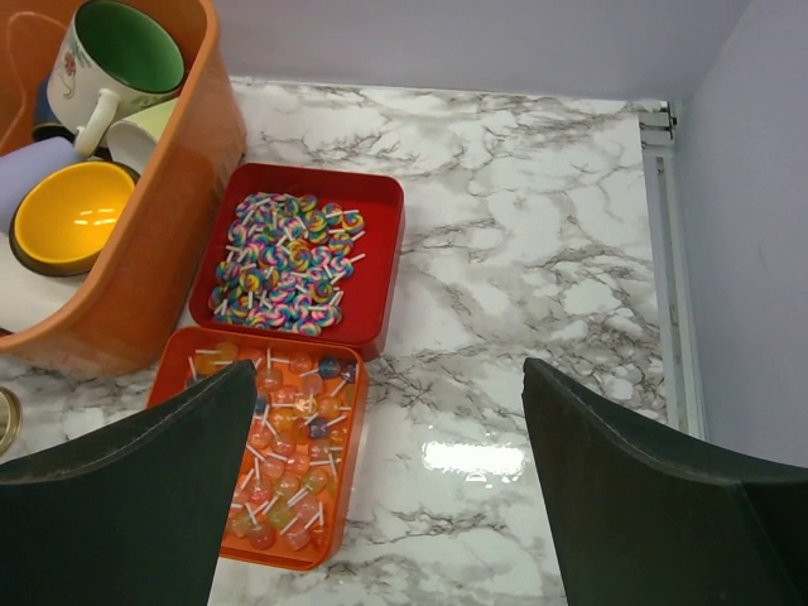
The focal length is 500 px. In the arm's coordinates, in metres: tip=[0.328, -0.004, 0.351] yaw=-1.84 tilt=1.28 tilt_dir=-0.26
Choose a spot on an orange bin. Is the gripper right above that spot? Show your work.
Orange bin: pixel (114, 328)
Where the gripper would land: (414, 473)
Offset right in the image ~ -0.244 m
Offset up in the image ~ 0.107 m
Image right, in the arm's axes = (cos(yaw), sin(yaw)) = (cos(-1.84), sin(-1.84)) = (-0.266, -0.964)
Image up, in the arm's axes = (-sin(yaw), cos(yaw)) = (0.964, -0.266)
Move = offset right * image right + offset up * image up = -0.244 * (-0.266, -0.964) + 0.107 * (0.964, -0.266) = (0.168, 0.207) m
New position = tip + move = (0.328, -0.004) + (0.168, 0.207) = (0.496, 0.203) m
Distance to move = sqrt(0.168**2 + 0.207**2) = 0.267 m
Lined up (within 0.02 m)? 0.267 >= 0.02, so no
